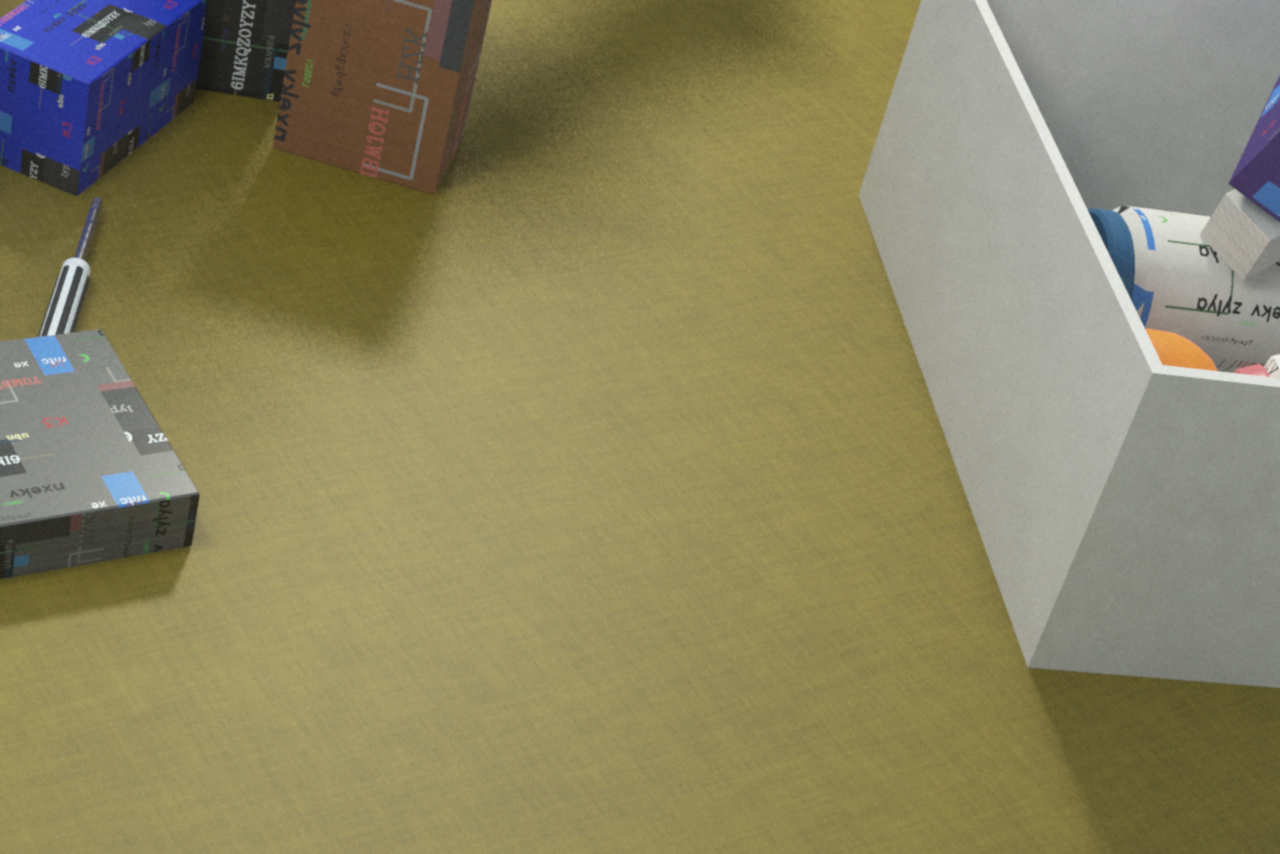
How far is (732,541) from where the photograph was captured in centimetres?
119.3

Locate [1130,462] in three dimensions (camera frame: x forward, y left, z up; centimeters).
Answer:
(109.9, -21.2, -1.5)

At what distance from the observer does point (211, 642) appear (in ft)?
3.479

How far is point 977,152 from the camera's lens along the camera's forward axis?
129.7 cm

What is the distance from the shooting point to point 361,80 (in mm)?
1344

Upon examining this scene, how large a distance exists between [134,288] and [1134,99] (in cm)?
58.3

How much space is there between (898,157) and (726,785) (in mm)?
477

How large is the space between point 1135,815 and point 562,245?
1.485 feet

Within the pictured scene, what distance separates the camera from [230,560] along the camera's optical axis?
1104mm

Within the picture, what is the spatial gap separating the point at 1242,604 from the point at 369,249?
1.567 feet

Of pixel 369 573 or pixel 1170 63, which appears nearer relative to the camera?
pixel 369 573

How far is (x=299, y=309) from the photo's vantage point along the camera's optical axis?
1264 millimetres

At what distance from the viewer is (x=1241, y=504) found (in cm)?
112.2

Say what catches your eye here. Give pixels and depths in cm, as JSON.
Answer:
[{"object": "block", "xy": [1243, 235], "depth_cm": 132.5}]

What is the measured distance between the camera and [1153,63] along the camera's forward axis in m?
1.442

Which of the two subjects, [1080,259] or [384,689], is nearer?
[384,689]

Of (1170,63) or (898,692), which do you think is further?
(1170,63)

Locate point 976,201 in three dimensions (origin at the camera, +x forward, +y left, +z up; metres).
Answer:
(1.291, -0.171, 0.115)
